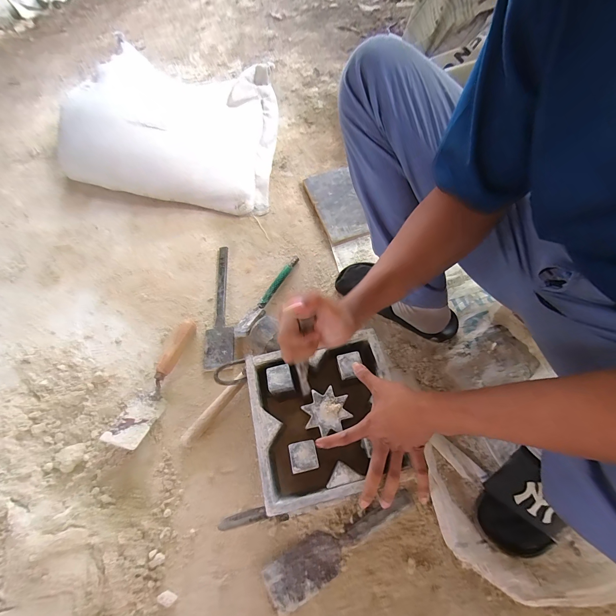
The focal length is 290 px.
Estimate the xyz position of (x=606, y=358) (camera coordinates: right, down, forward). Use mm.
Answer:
(356, 60, 343)

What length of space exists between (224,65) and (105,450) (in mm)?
1533

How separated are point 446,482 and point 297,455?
0.295m

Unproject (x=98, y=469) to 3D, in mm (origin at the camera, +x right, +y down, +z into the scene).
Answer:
(-400, 310, 550)

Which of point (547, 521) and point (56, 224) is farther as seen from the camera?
point (56, 224)

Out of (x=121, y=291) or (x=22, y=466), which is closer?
(x=22, y=466)

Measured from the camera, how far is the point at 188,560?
48.4cm

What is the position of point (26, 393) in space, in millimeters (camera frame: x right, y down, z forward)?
(-609, 186, 622)

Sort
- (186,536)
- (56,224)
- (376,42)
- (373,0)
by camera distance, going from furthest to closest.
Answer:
(373,0) > (56,224) > (186,536) > (376,42)

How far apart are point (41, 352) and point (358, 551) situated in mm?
788

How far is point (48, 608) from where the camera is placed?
0.432 meters

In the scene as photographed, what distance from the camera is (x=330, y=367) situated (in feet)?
1.841

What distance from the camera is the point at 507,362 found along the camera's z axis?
0.597 m

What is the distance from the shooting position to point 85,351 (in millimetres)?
664

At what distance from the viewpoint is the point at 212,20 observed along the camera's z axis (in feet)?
5.111

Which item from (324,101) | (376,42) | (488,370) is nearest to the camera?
(376,42)

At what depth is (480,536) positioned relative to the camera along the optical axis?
1.548 feet

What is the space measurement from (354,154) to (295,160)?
0.516 metres

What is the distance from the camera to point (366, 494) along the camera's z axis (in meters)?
0.393

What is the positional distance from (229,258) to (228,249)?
3.0cm

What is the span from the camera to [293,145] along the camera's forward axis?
96.0cm

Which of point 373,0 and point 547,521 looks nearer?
point 547,521

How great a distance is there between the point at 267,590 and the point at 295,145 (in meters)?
1.115
